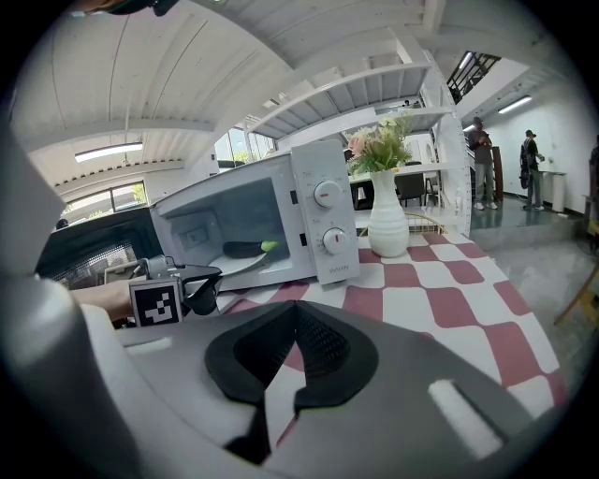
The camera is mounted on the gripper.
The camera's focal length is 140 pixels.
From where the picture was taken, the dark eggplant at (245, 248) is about 327 mm away.
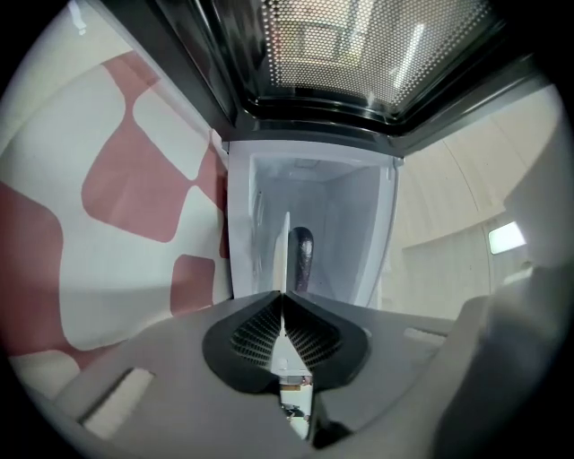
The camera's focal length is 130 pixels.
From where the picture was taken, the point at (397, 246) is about 1703 mm away.
